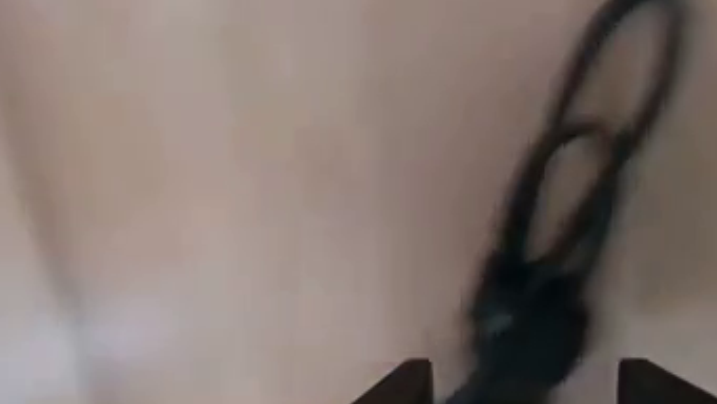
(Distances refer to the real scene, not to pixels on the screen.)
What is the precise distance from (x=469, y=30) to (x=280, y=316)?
78 mm

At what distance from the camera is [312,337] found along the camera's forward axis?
0.518 ft

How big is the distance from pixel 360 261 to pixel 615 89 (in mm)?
63

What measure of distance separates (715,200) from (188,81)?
0.11 m

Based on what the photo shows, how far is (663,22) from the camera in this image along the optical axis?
0.351ft

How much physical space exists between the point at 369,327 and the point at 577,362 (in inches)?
1.90

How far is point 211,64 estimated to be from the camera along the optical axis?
147 millimetres

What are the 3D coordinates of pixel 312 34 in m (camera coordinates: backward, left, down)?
(-0.135, 0.008, -0.031)

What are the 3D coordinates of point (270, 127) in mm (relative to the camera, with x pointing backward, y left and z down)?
(-146, 17, -15)

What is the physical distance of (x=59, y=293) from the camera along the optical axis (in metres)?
0.19

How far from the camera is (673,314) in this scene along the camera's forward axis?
0.12m

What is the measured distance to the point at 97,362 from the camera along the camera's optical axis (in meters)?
0.19

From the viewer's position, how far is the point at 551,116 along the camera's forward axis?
117 mm

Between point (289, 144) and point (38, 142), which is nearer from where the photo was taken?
point (289, 144)

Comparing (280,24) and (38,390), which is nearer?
(280,24)

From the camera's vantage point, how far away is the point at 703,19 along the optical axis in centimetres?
10.5

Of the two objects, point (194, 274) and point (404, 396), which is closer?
point (404, 396)

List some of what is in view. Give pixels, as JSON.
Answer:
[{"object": "coiled black cable", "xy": [541, 312]}]
